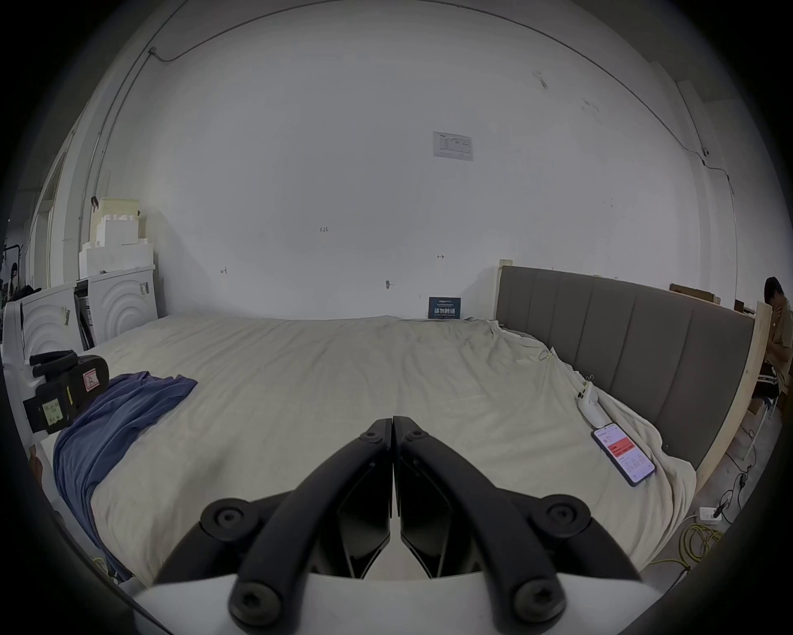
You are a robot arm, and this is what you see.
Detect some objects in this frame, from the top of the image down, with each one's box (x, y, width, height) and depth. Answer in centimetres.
1. white paper notice: [433, 131, 39, 30]; 104.5 cm
2. dark blue sign: [428, 297, 33, 22]; 125.8 cm
3. white handheld device: [577, 381, 35, 48]; 39.0 cm

